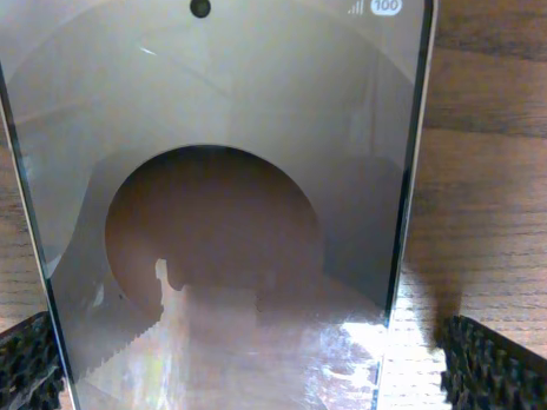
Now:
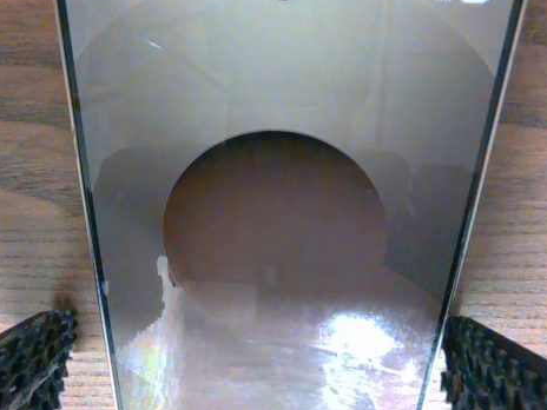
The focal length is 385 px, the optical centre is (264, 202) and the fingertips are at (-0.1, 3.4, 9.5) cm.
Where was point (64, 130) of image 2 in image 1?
[5, 149]
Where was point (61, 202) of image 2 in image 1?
[12, 218]
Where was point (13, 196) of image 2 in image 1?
out of view
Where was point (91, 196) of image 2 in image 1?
[33, 212]
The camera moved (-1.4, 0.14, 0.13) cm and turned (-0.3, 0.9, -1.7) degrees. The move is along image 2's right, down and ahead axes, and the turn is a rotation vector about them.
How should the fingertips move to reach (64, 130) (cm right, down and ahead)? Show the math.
Match in image 1: (5, 149)
Lens distortion: small
Corrected for the turn = (5, 149) rotated by (0.3, -0.9, 1.7) degrees = (-2, 139)
Disparity in x = -2 - 64 = -66 px
Pixels from centre = -2 - 264 = -266 px
Depth = (focal length * move right - pixels from centre * move ahead) / disparity = (385 * (-1.4) - (-266) * 0.13) / (-66) = (-539 - (-34.58)) / (-66) = -504.42 / (-66) = 7.6 cm
Right of the camera = (x - centre x) * depth / focal length = (64 - 264) * 7.6 / 385 = -3.9 cm
Down from the camera = (y - centre y) * depth / focal length = (130 - 202) * 7.6 / 385 = -1.4 cm
Offset = (right, down, depth) - fingertips = (-3.9, -1.4, 7.6) - (-0.1, 3.4, 9.5) = (-3.8, -4.8, -1.9) cm
Would the fingertips close on that exact spot? no
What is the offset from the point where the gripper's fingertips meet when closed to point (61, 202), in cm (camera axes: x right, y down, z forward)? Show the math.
Match in image 1: (12, 218)
Lens distortion: small
Corrected for the turn = (12, 218) rotated by (0.3, -0.9, 1.7) degrees = (3, 208)
Disparity in x = 3 - 61 = -58 px
Pixels from centre = 3 - 264 = -261 px
Depth = (focal length * move right - pixels from centre * move ahead) / disparity = (385 * (-1.4) - (-261) * 0.13) / (-58) = (-539 - (-33.93)) / (-58) = -505.07 / (-58) = 8.7 cm
Right of the camera = (x - centre x) * depth / focal length = (61 - 264) * 8.7 / 385 = -4.6 cm
Down from the camera = (y - centre y) * depth / focal length = (202 - 202) * 8.7 / 385 = 0.0 cm
Offset = (right, down, depth) - fingertips = (-4.6, 0.0, 8.7) - (-0.1, 3.4, 9.5) = (-4.5, -3.4, -0.8) cm
Would the fingertips close on that exact spot? no
